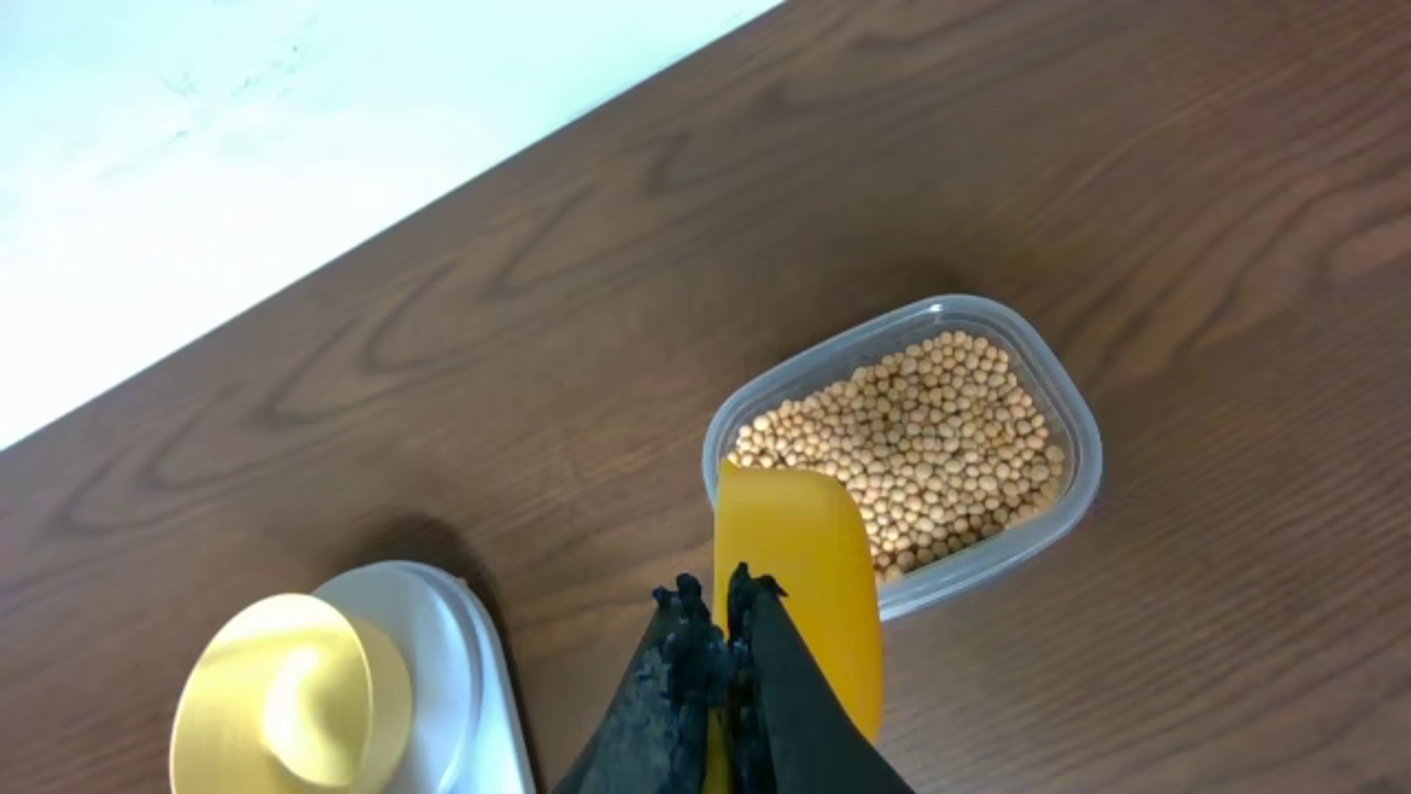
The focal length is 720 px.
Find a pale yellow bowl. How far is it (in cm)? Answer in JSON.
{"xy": [292, 726], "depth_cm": 37.3}
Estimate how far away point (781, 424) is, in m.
0.344
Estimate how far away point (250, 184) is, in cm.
47.7
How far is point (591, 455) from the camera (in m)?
0.431
